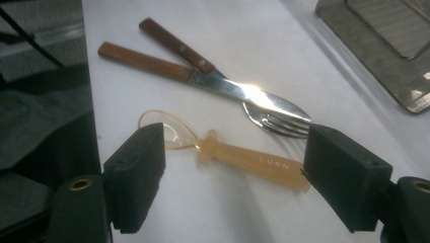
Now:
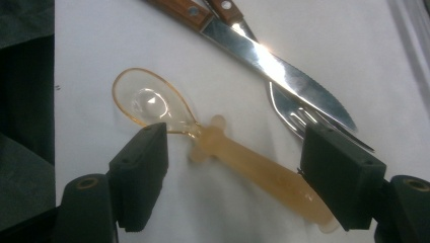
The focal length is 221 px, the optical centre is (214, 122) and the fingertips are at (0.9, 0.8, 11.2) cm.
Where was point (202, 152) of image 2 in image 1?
[205, 156]
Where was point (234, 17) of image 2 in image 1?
[209, 68]
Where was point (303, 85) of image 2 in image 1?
[266, 99]
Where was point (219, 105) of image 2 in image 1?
[211, 125]
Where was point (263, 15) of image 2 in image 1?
[228, 63]
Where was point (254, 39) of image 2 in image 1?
[225, 78]
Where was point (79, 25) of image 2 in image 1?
[109, 96]
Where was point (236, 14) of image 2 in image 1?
[210, 66]
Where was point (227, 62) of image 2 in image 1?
[210, 97]
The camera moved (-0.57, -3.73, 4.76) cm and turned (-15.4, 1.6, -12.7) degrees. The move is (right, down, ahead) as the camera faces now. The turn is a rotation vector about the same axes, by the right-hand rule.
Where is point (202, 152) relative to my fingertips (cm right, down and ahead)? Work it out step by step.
Same point in image 1: (205, 156)
Lens distortion: small
Corrected for the turn = (205, 156) rotated by (15.4, -1.6, 12.7) degrees = (198, 93)
Disparity in y = 93 - 152 = -59 px
Pixels from centre = 93 - 122 = -29 px
Depth = (focal length * move down - pixels from centre * move ahead) / disparity = (221 * (-3.73) - (-29) * 4.76) / (-59) = (-824.33 - (-138.04)) / (-59) = -686.29 / (-59) = 11.6 cm
Right of the camera = (x - centre x) * depth / focal length = (202 - 214) * 11.6 / 221 = -0.6 cm
Down from the camera = (y - centre y) * depth / focal length = (152 - 122) * 11.6 / 221 = 1.6 cm
Offset = (right, down, depth) - fingertips = (-0.6, 1.6, 11.6) - (0.9, 0.8, 11.2) = (-1.5, 0.8, 0.4) cm
Between the fingers? yes
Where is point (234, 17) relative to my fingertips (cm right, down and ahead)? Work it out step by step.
Same point in image 1: (209, 68)
Lens distortion: small
Corrected for the turn = (209, 68) rotated by (15.4, -1.6, 12.7) degrees = (222, -1)
Disparity in y = -1 - 17 = -18 px
Pixels from centre = -1 - 122 = -123 px
Depth = (focal length * move down - pixels from centre * move ahead) / disparity = (221 * (-3.73) - (-123) * 4.76) / (-18) = (-824.33 - (-585.48)) / (-18) = -238.85 / (-18) = 13.3 cm
Right of the camera = (x - centre x) * depth / focal length = (234 - 214) * 13.3 / 221 = 1.2 cm
Down from the camera = (y - centre y) * depth / focal length = (17 - 122) * 13.3 / 221 = -6.3 cm
Offset = (right, down, depth) - fingertips = (1.2, -6.3, 13.3) - (0.9, 0.8, 11.2) = (0.3, -7.1, 2.1) cm
Between the fingers? no
